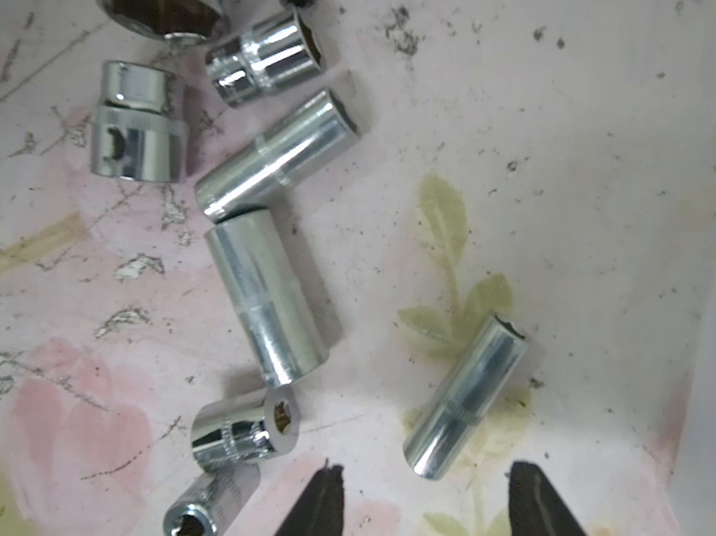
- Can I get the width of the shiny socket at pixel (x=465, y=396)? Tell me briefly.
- 1.5 cm
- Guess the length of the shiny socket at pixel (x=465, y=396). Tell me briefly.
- About 5.2 cm.
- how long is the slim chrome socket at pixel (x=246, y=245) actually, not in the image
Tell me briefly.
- I'd put the slim chrome socket at pixel (x=246, y=245) at 4.6 cm.
